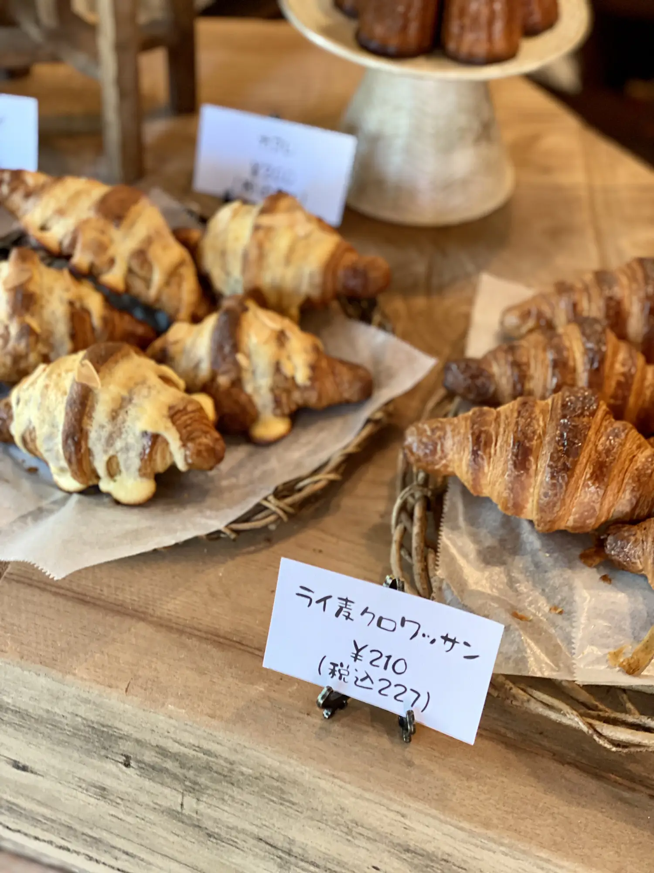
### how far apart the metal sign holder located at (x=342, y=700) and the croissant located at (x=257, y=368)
16.9 centimeters

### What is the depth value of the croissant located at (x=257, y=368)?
58.5 centimeters

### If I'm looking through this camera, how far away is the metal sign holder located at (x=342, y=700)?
49.8 centimeters

